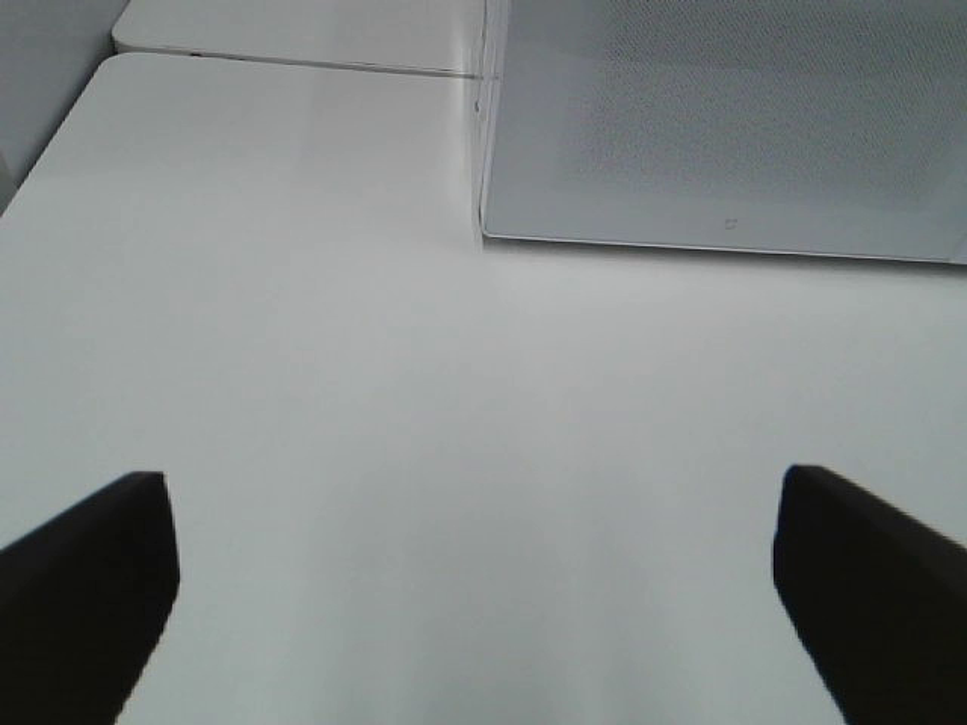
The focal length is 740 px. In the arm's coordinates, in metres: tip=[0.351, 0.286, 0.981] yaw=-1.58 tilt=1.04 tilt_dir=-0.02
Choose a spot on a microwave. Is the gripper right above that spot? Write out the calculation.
Microwave: at (726, 129)
Where the gripper would land: below the image
Error right in the image ≈ 0.157 m
Error up in the image ≈ 0.328 m
Image right, in the arm's axes = (cos(yaw), sin(yaw)) = (cos(-1.58), sin(-1.58)) = (-0.009, -1.000)
Image up, in the arm's axes = (-sin(yaw), cos(yaw)) = (1.000, -0.009)
Move = error right × image right + error up × image up = 0.157 × (-0.009, -1.000) + 0.328 × (1.000, -0.009) = (0.327, -0.160) m
Target = tip + move = (0.351, 0.286) + (0.327, -0.160) = (0.678, 0.126) m
Distance to move = √(0.327² + (-0.160)²) = 0.364 m
Lined up (within 0.02 m)? 0.364 ≥ 0.02, so no
